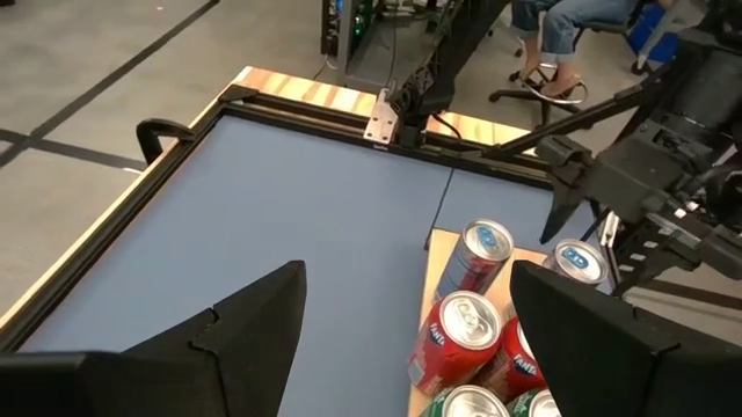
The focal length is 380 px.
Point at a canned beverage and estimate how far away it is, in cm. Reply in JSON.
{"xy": [457, 343], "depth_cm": 31.3}
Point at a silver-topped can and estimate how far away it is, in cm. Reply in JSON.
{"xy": [575, 260], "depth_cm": 37.4}
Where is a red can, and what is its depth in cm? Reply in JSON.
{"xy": [511, 375], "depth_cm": 32.5}
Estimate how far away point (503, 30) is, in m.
3.255
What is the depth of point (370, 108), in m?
0.821
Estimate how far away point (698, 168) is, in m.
0.288
